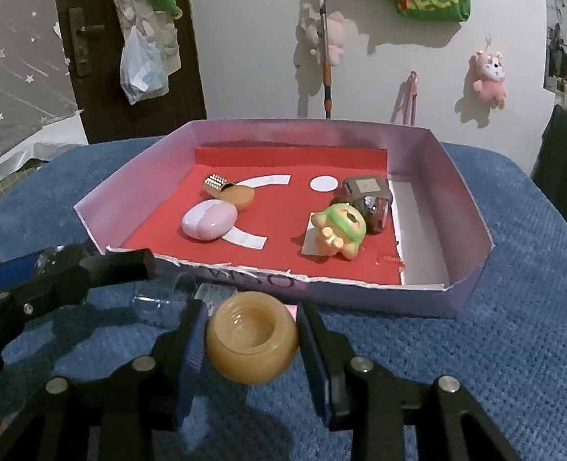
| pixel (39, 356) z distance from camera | 166 mm. |
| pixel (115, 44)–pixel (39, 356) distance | 1113 mm. |
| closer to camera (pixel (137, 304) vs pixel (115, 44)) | Pixel (137, 304). |
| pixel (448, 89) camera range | 1101 mm. |
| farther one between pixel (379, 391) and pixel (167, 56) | Pixel (167, 56). |
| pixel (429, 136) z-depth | 311 mm. |
